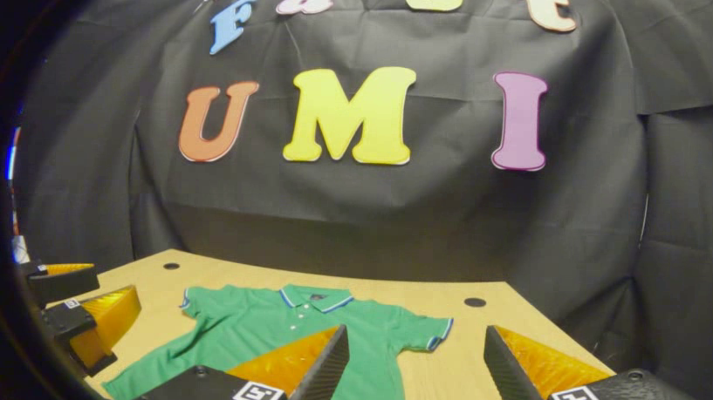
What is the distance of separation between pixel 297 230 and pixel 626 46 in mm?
1319

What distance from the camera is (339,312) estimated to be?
1.800 feet

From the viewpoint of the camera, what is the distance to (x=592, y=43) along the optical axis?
0.544m

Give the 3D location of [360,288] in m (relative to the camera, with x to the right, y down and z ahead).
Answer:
(0.004, 0.261, 0.697)

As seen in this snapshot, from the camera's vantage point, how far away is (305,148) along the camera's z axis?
76.3cm

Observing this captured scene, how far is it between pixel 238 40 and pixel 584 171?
1.303 m

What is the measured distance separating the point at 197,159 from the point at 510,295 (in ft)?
3.453

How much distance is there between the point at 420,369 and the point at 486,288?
0.408 meters

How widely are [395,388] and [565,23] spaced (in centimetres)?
124.4

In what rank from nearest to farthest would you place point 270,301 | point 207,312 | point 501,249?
point 207,312
point 270,301
point 501,249

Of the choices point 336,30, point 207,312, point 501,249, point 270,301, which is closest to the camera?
point 207,312

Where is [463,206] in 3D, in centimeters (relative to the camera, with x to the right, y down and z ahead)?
(27.1, 1.7, 67.3)

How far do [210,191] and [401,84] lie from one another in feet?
2.207

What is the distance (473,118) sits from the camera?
25.80 inches

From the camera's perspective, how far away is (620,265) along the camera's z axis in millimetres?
516

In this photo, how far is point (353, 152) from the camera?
2.418ft

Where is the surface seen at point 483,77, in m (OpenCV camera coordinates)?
(0.338, -0.406, 0.666)

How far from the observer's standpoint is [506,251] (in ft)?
2.226

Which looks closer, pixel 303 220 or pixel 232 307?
pixel 232 307

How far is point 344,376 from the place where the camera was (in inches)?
13.49

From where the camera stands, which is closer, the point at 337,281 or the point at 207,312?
the point at 207,312

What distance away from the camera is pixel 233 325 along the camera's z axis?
17.72 inches
